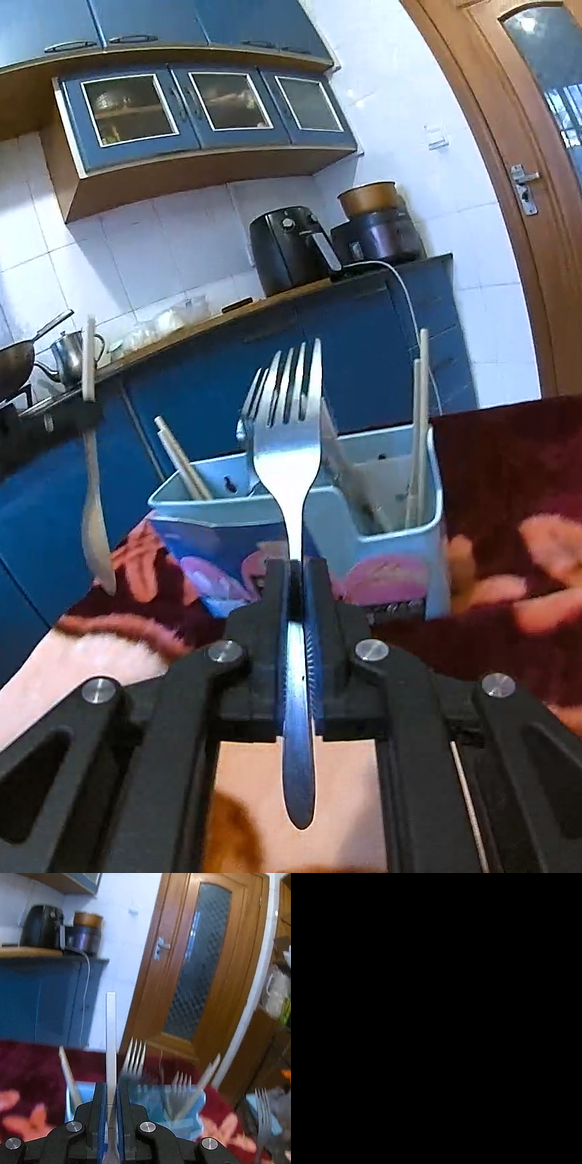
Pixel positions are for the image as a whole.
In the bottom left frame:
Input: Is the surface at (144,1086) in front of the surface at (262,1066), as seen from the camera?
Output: yes
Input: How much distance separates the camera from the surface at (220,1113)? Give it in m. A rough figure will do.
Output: 0.4m
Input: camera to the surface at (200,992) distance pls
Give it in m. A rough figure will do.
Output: 1.5m
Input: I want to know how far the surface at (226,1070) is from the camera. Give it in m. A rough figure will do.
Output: 1.5m
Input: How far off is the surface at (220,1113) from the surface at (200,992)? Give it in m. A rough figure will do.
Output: 1.2m
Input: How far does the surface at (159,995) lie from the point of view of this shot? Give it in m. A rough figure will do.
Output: 1.5m
